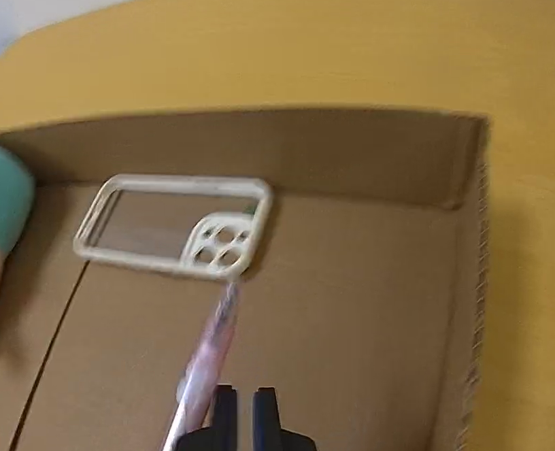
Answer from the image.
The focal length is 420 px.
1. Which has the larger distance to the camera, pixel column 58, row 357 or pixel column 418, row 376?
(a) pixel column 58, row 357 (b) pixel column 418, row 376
a
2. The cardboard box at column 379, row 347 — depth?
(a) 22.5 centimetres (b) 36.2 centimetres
a
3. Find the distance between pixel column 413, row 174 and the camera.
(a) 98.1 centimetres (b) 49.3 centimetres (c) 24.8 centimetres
c
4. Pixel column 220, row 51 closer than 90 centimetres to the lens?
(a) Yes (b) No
a
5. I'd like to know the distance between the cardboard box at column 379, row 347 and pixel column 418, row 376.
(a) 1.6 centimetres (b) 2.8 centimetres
b
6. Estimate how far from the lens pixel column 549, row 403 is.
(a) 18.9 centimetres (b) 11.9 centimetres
a
